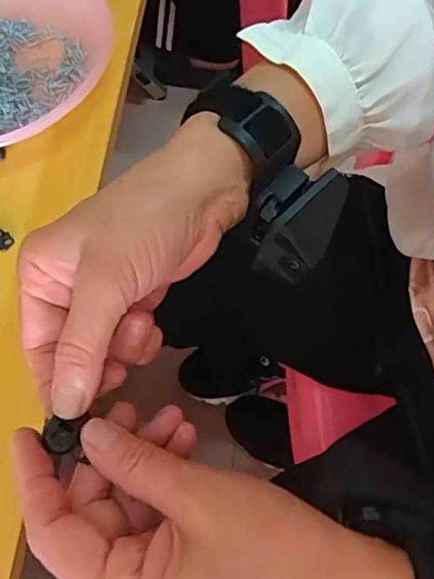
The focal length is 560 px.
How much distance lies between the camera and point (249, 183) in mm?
268

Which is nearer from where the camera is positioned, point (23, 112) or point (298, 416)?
point (23, 112)

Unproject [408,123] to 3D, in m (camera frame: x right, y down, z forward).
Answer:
(0.108, -0.094, 0.311)

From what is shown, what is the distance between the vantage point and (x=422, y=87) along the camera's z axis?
0.296 m

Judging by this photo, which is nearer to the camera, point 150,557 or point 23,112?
point 150,557

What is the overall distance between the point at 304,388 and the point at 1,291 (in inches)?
11.57

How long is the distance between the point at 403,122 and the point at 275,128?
0.090 meters

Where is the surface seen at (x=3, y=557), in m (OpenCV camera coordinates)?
(-0.115, 0.145, 0.315)

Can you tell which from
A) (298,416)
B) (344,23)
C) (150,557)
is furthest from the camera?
(298,416)

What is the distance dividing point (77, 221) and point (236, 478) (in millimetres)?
128

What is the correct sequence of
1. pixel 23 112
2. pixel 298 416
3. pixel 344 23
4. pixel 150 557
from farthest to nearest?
pixel 298 416 > pixel 23 112 > pixel 344 23 > pixel 150 557

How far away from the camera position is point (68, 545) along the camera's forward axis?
21.1 cm

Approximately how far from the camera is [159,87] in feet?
3.423

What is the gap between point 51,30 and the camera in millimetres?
465

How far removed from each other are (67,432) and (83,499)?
0.092 feet

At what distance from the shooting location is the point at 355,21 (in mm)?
279

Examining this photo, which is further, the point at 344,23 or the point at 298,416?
the point at 298,416

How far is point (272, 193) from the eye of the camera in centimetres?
27.5

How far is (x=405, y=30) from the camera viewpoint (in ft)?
0.921

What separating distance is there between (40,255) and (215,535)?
0.137 m

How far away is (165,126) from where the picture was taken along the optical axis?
42.23 inches

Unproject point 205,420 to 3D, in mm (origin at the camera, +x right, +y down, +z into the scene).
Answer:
(-15, 187, 816)

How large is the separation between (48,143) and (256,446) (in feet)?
1.603
